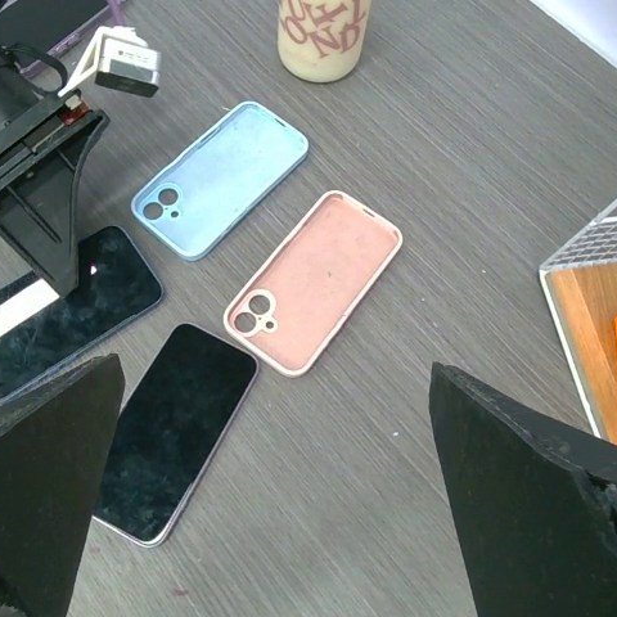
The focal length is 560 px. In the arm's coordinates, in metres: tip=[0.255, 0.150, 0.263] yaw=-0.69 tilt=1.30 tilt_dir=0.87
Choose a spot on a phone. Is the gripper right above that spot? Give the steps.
Phone: at (187, 397)
Going straight down, the gripper lands at: (260, 486)
Gap right in the image ≈ -0.052 m
Gap up in the image ≈ 0.058 m
Image right, in the arm's axes = (cos(yaw), sin(yaw)) = (cos(-0.69), sin(-0.69)) = (0.771, -0.637)
Image up, in the arm's axes = (-sin(yaw), cos(yaw)) = (0.637, 0.771)
Move = gap right × image right + gap up × image up = -0.052 × (0.771, -0.637) + 0.058 × (0.637, 0.771) = (-0.003, 0.078) m
Target = tip + move = (0.255, 0.150) + (-0.003, 0.078) = (0.252, 0.228) m
Distance to move = √((-0.003)² + 0.078²) = 0.078 m
Lined up (within 0.02 m)? 0.078 ≥ 0.02, so no
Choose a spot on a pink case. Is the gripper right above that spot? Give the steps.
Pink case: at (286, 315)
Going straight down, the gripper lands at: (260, 486)
Gap right in the image ≈ 0.017 m
Gap up in the image ≈ 0.123 m
Image right, in the arm's axes = (cos(yaw), sin(yaw)) = (cos(-0.69), sin(-0.69)) = (0.771, -0.637)
Image up, in the arm's axes = (-sin(yaw), cos(yaw)) = (0.637, 0.771)
Move = gap right × image right + gap up × image up = 0.017 × (0.771, -0.637) + 0.123 × (0.637, 0.771) = (0.091, 0.084) m
Target = tip + move = (0.255, 0.150) + (0.091, 0.084) = (0.346, 0.234) m
Distance to move = √(0.091² + 0.084²) = 0.124 m
Lined up (within 0.02 m)? 0.124 ≥ 0.02, so no
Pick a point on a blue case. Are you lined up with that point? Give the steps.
Blue case: at (210, 187)
Going straight down, the gripper lands at: (260, 486)
Gap right in the image ≈ -0.046 m
Gap up in the image ≈ 0.237 m
Image right, in the arm's axes = (cos(yaw), sin(yaw)) = (cos(-0.69), sin(-0.69)) = (0.771, -0.637)
Image up, in the arm's axes = (-sin(yaw), cos(yaw)) = (0.637, 0.771)
Move = gap right × image right + gap up × image up = -0.046 × (0.771, -0.637) + 0.237 × (0.637, 0.771) = (0.116, 0.212) m
Target = tip + move = (0.255, 0.150) + (0.116, 0.212) = (0.371, 0.362) m
Distance to move = √(0.116² + 0.212²) = 0.242 m
Lined up (within 0.02 m)? 0.242 ≥ 0.02, so no
